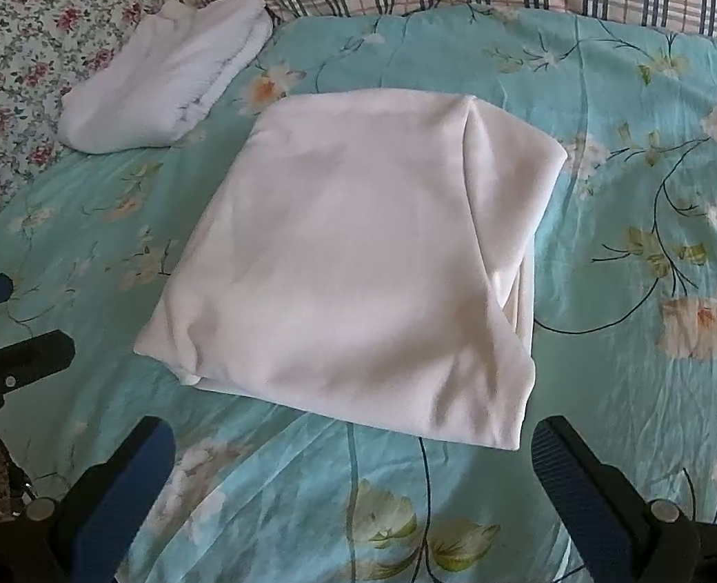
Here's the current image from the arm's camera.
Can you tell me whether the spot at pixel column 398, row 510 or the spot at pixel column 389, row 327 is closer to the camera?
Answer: The spot at pixel column 398, row 510 is closest.
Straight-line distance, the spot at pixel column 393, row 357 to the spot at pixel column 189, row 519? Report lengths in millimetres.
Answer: Around 156 millimeters.
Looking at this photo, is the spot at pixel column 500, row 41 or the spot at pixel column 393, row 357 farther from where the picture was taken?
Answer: The spot at pixel column 500, row 41 lies farther out.
